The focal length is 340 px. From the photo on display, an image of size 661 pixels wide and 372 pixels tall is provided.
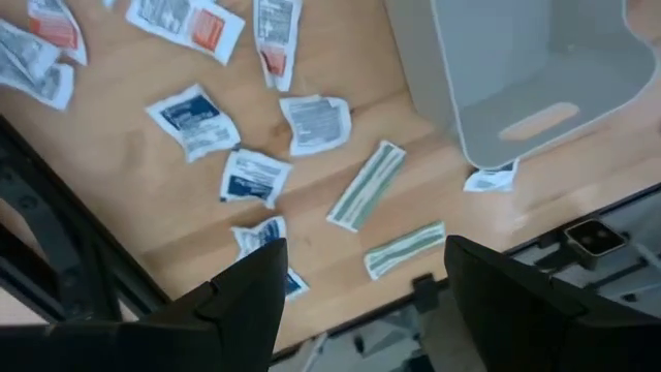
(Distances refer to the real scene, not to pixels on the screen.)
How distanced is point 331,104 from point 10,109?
0.659 feet

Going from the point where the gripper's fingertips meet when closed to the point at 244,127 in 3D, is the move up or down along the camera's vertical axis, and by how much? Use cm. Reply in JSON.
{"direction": "up", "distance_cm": 6.4}

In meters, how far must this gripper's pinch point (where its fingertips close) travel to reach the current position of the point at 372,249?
0.230

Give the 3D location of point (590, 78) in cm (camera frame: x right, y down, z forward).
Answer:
(18.4, -8.0, 23.7)

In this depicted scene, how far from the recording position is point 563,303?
0.063 meters

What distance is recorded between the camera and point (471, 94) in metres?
0.276

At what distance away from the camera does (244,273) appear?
0.258ft

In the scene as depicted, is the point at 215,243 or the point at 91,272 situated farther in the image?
the point at 215,243

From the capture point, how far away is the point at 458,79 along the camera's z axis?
26.6cm

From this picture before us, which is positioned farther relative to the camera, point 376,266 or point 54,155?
point 376,266

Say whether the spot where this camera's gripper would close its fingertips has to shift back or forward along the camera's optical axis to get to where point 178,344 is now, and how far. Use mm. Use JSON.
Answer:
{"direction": "back", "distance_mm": 63}

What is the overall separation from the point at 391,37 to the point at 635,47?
0.156m

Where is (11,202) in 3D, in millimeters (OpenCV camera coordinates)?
(-197, 8, 203)

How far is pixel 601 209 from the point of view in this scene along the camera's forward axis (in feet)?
1.301

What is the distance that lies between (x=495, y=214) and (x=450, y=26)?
20.2 cm

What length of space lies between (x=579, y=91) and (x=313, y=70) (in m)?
0.192

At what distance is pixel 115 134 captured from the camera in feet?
0.737

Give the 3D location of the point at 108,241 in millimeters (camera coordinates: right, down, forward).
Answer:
(-170, 39, 251)

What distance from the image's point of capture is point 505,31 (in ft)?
0.840

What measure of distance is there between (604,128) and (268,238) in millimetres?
349

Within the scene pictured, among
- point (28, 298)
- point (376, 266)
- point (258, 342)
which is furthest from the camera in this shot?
point (376, 266)

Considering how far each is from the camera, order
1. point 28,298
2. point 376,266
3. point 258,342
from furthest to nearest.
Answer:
point 376,266 → point 28,298 → point 258,342

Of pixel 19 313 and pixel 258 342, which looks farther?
pixel 19 313

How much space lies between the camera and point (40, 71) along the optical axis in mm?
193

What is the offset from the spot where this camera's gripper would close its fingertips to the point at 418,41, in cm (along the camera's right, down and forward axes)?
(4.0, -10.6, 8.7)

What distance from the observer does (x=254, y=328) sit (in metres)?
0.077

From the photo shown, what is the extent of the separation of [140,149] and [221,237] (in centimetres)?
9.4
